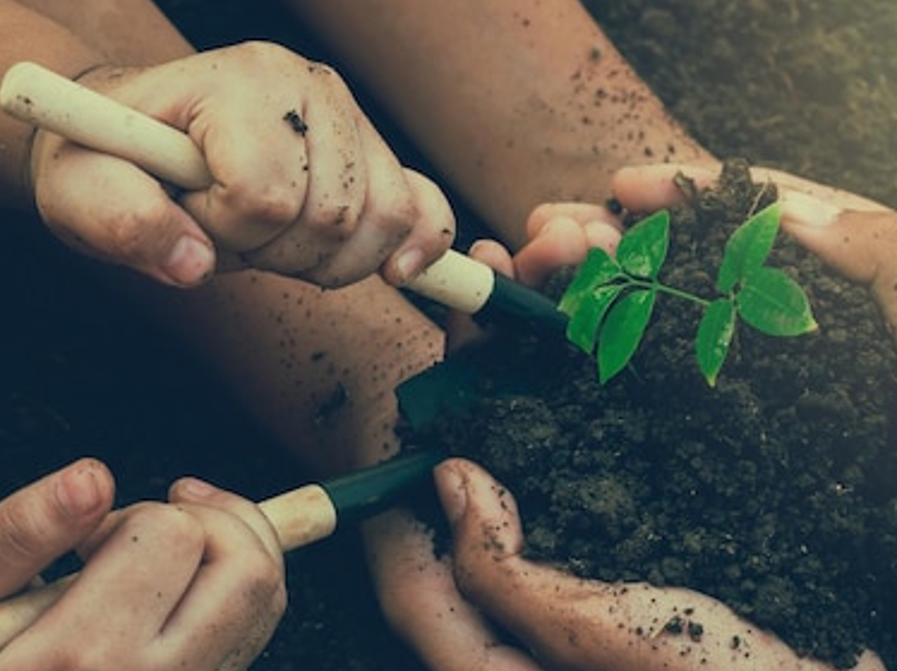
Does the green seedling at x=639, y=288 measure less than 0.1 m from side to side? Write 1 for yes and 0 for no.
1
Let me know the depth of the green seedling at x=639, y=288. Reply in plain English.
The depth is 0.825 m.
Distance between the green seedling at x=639, y=288 and the mound of dark soil at x=732, y=463 please
Reply in plain English.
Straight line: 0.065 m.
